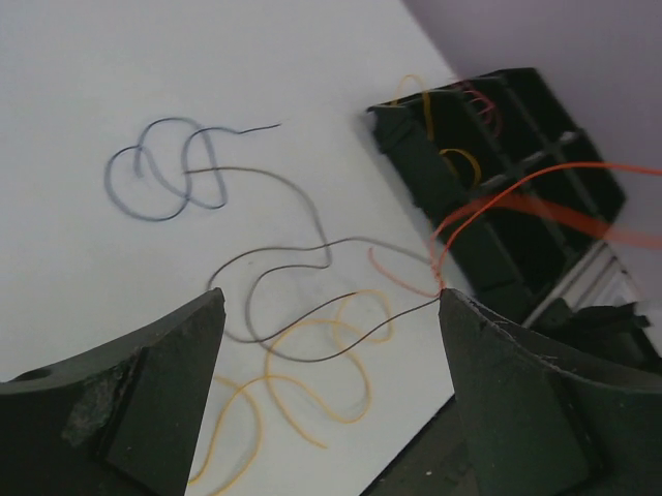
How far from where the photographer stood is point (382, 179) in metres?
0.547

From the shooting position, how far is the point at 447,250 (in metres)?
0.550

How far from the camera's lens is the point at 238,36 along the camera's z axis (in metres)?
0.530

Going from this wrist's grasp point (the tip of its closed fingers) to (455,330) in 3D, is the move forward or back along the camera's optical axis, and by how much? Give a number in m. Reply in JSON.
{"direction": "back", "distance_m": 0.018}

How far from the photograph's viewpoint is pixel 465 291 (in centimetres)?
53.8

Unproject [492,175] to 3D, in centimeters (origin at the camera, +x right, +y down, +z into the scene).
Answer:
(22.2, -10.7, 56.4)

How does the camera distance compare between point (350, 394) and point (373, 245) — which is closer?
point (350, 394)

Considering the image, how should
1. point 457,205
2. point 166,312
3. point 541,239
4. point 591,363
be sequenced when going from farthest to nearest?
point 541,239 → point 457,205 → point 166,312 → point 591,363

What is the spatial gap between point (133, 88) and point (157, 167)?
0.100 metres

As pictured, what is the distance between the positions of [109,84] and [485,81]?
535mm

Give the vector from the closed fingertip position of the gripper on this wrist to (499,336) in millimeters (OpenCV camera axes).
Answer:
(42, 3, -51)

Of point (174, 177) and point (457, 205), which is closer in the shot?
point (174, 177)

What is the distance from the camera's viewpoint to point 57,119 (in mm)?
386

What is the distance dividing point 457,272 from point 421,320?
0.100 meters

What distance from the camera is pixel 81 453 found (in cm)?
6.7

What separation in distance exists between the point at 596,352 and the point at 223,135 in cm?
48.7

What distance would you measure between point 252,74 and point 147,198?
0.226 meters

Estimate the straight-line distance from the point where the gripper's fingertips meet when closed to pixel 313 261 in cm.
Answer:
30.4

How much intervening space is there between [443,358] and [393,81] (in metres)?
0.431

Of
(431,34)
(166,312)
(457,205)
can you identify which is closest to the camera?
(166,312)

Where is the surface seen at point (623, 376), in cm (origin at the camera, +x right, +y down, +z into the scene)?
(5.1, 2.2, 7.1)

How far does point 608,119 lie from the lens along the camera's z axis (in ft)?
2.136

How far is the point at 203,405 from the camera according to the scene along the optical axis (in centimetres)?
12.9

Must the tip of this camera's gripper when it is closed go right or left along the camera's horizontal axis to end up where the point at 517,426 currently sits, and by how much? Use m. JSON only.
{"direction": "right", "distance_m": 0.042}

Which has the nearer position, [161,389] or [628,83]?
[161,389]

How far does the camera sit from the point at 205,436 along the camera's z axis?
1.119 ft

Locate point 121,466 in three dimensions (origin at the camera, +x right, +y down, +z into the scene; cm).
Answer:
(-4.3, 4.3, 8.0)
